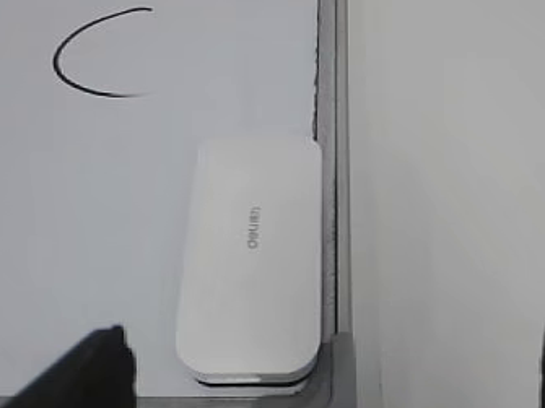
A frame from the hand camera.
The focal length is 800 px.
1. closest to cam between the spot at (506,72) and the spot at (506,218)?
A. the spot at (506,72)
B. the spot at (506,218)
B
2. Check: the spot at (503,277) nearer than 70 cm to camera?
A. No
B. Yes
B
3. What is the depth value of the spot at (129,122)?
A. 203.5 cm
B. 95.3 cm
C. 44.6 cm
C
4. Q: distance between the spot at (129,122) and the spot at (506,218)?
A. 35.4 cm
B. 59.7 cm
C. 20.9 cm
C
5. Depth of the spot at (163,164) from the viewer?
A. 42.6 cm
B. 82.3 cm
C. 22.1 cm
A
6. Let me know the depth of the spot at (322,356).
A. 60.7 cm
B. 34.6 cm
B
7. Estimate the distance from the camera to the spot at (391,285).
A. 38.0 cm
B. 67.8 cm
A
